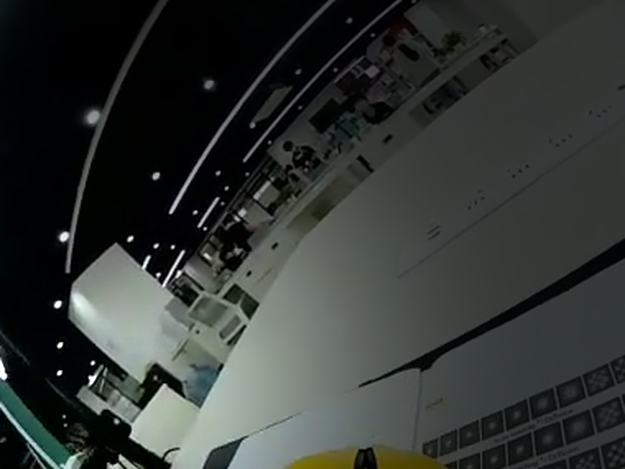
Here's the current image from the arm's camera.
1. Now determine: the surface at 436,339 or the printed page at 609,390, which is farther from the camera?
the surface at 436,339
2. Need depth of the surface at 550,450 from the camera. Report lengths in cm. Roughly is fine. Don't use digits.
seven centimetres
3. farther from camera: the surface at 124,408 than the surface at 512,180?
yes
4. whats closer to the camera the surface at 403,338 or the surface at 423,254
the surface at 403,338
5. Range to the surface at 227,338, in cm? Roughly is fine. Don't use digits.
three hundred sixteen centimetres
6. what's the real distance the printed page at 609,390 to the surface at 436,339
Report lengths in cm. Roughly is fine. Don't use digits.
eleven centimetres
